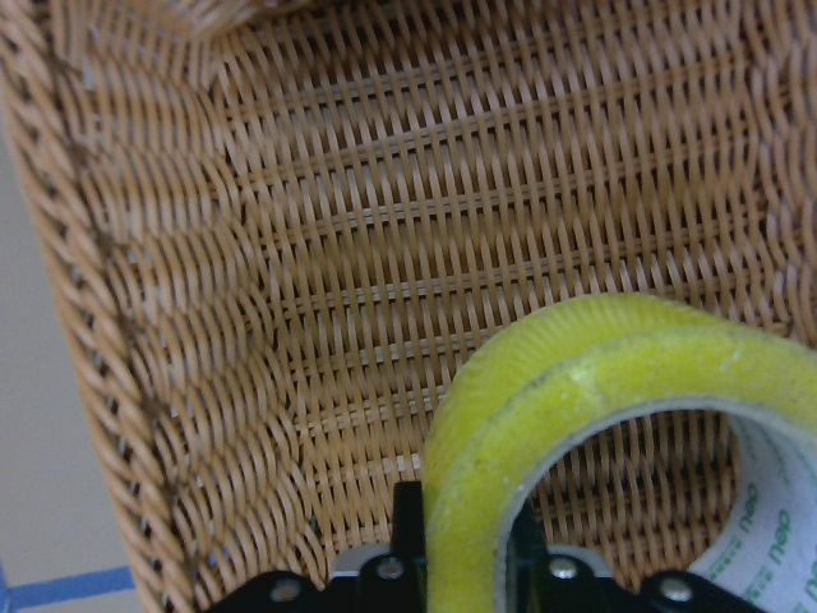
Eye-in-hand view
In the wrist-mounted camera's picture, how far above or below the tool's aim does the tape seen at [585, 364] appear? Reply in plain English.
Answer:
I'd say 4.9 centimetres up.
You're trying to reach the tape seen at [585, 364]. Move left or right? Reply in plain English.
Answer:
Right, as far as I can tell.
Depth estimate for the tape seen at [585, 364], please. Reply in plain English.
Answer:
About 12.9 centimetres from the camera.
